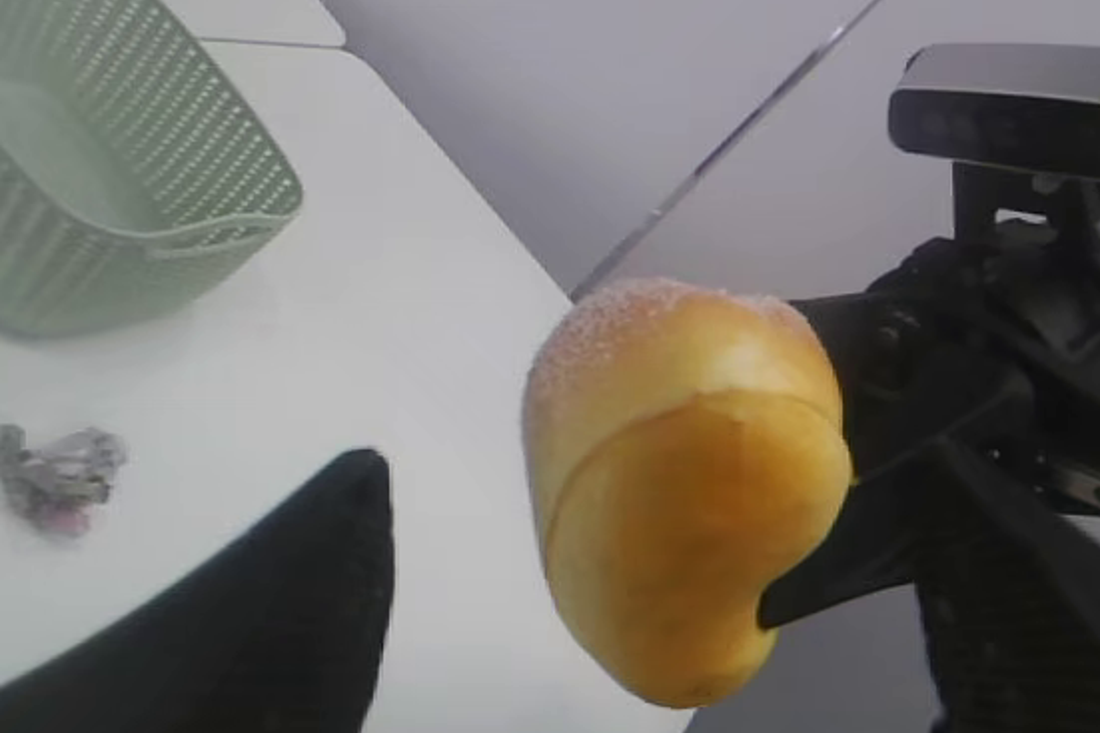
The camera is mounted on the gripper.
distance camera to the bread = 14.3 centimeters
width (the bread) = 5.1 centimeters
